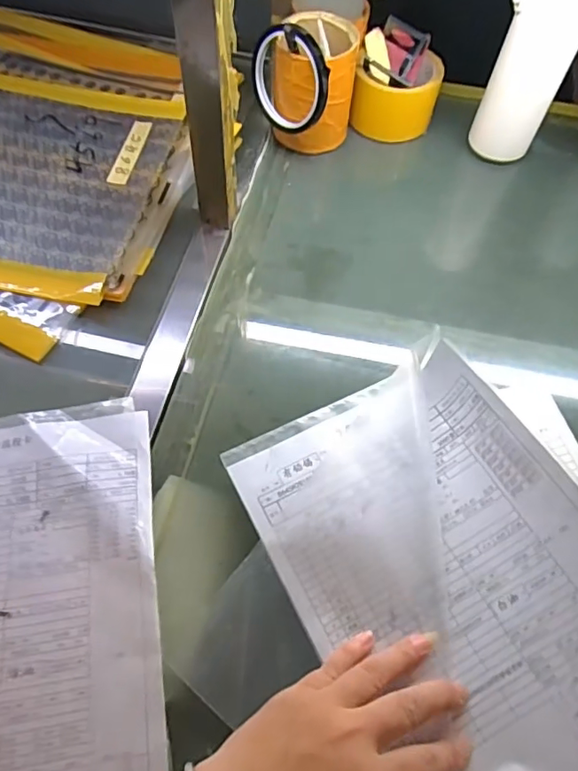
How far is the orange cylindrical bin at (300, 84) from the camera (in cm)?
55.1
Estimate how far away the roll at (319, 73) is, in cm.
51.7
